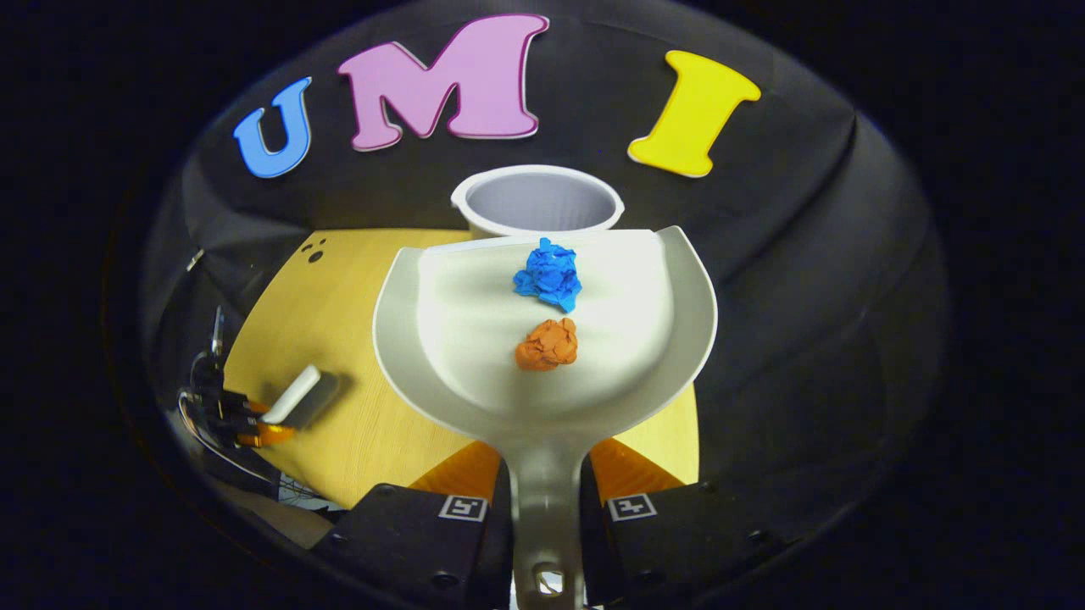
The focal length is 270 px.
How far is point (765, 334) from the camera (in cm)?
50.5
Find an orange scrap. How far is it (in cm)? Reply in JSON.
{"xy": [548, 350], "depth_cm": 17.2}
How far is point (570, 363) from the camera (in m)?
0.176
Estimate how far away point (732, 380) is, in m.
0.586
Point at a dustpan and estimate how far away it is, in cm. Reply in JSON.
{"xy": [453, 320], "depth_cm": 20.1}
